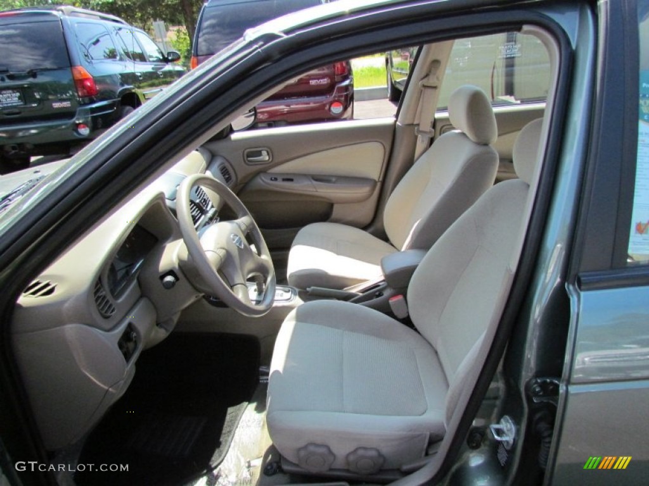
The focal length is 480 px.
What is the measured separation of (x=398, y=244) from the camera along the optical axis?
8.64ft

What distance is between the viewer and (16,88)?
5.16 m

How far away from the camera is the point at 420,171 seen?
2.56 m

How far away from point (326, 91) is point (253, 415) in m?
3.60

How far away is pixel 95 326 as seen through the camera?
1302 mm

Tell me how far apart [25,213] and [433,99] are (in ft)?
7.63

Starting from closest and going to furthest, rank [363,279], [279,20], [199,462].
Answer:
[279,20]
[199,462]
[363,279]

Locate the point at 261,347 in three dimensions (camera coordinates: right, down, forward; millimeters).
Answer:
(-283, 467, 2164)

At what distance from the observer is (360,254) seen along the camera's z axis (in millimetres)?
2609

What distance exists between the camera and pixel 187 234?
1.52m

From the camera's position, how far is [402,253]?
2051 millimetres

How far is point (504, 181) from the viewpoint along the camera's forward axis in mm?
1547

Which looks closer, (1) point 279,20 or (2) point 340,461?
(1) point 279,20

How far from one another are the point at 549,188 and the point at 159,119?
29.6 inches

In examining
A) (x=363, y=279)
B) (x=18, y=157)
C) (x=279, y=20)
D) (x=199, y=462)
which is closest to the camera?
(x=279, y=20)

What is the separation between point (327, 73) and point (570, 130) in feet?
13.7

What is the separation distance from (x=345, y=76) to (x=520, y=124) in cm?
238

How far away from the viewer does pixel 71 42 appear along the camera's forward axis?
5.15 metres

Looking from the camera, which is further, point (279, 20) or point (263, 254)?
point (263, 254)

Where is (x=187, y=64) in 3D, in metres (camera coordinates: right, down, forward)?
(-2.86, -3.72, 10.07)

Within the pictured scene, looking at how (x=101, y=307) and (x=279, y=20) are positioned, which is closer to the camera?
(x=279, y=20)

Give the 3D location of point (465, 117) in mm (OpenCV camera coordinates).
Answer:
(571, -509, 1954)

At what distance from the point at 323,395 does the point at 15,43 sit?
550cm
